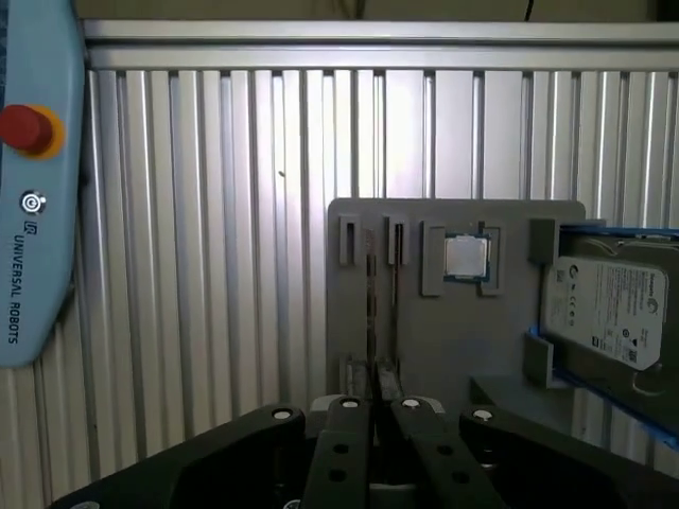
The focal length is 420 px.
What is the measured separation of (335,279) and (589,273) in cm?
17.7

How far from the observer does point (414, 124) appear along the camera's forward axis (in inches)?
12.94

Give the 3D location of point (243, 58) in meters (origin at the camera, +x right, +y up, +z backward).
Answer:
(-0.074, 0.154, -0.319)

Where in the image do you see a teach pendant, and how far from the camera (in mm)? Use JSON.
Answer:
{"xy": [33, 180], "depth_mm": 292}

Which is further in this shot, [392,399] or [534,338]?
[534,338]

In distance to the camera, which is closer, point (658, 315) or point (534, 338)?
point (658, 315)

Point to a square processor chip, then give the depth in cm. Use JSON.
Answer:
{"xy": [466, 257], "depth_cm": 32.4}

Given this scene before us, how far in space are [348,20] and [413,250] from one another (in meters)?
0.184

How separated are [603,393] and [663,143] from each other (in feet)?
0.714

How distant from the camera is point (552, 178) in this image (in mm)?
337

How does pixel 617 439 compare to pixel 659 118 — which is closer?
pixel 659 118

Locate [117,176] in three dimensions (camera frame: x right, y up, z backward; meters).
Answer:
(-0.174, 0.065, -0.325)

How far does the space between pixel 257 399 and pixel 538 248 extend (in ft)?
0.828

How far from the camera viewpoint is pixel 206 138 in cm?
32.5

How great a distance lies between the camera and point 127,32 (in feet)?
1.022

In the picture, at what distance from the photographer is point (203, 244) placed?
1.089ft

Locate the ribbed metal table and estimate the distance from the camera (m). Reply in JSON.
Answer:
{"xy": [212, 265], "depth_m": 0.334}

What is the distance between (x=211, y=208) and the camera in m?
0.330

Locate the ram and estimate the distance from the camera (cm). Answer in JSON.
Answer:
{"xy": [372, 308], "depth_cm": 33.1}

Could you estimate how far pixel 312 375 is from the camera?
344 mm

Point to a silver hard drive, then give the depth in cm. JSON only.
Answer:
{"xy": [611, 314], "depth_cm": 25.3}

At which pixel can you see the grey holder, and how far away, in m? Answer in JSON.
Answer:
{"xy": [509, 350], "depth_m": 0.340}

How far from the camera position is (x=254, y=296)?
337mm
